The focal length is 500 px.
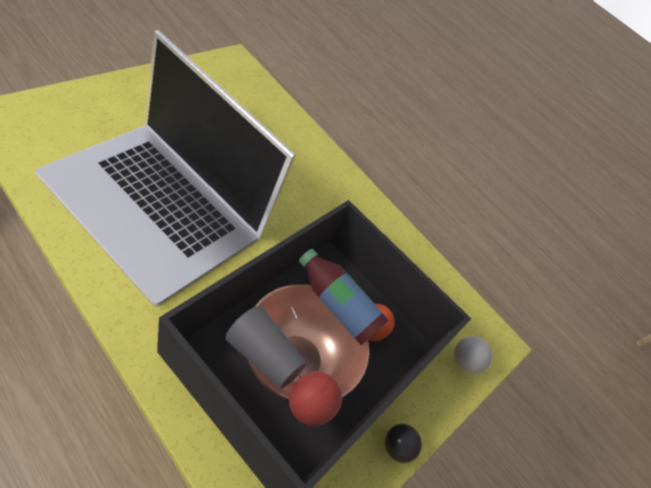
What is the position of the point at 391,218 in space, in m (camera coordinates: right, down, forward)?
(0.143, -0.057, 1.090)

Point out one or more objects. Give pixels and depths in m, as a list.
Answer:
- ball (473, 355): 0.874 m
- bottle (343, 297): 0.767 m
- laptop (175, 181): 0.964 m

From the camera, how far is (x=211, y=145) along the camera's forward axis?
912 mm

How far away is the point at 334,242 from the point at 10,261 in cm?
109.8

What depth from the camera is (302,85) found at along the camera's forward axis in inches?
94.77

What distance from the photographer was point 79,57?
208.6 cm

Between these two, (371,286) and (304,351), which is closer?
(304,351)

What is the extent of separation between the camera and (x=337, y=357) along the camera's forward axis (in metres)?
0.840

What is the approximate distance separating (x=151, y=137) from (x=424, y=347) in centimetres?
67.6

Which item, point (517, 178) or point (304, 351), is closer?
point (304, 351)

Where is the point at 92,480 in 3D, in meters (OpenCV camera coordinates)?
(-0.584, 0.592, 1.252)

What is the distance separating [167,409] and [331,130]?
1.740m

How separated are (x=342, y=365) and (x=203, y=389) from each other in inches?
9.28

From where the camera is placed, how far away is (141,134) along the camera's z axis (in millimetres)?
1007

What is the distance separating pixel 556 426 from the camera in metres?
1.728

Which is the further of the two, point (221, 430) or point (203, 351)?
point (203, 351)

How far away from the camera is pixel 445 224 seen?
214.3 cm

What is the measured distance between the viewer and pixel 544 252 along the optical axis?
2.222 meters
